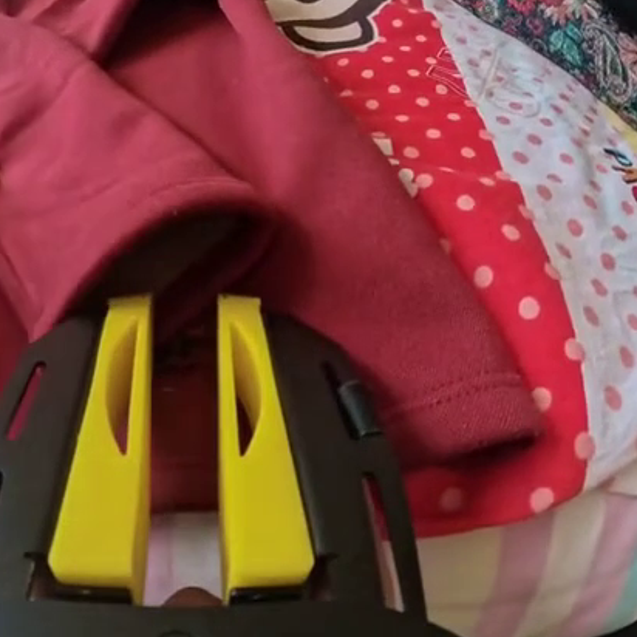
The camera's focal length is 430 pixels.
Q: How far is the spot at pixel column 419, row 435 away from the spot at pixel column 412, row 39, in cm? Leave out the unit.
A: 27.7
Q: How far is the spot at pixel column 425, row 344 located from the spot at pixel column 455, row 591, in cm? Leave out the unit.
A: 9.3
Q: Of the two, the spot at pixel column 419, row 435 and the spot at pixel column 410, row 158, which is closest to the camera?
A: spot at pixel column 419, row 435
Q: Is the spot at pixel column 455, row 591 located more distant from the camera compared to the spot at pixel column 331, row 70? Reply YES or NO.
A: NO.
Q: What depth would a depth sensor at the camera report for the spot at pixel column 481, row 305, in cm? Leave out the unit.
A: 15.7
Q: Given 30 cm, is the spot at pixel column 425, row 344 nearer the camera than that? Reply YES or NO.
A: YES.
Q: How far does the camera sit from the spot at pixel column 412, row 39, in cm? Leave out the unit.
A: 28.0
